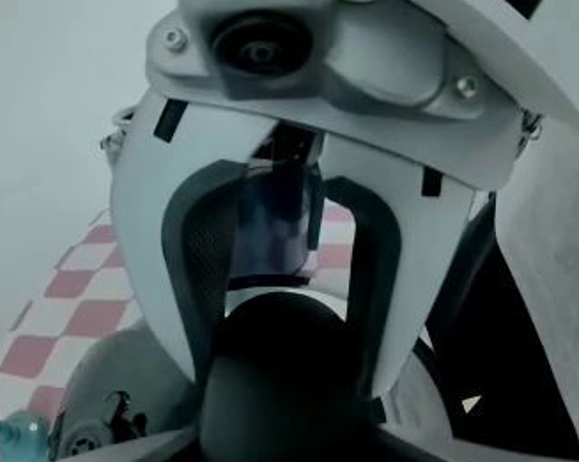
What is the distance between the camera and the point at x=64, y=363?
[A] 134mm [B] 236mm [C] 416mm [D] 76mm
B
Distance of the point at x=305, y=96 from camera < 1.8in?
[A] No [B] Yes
A
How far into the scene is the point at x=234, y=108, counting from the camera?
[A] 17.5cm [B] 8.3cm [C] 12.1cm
B
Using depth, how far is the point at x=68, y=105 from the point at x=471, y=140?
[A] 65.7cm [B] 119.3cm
A
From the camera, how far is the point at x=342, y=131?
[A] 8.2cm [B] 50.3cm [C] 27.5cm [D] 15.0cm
A
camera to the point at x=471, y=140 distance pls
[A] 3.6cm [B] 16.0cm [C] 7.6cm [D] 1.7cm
C
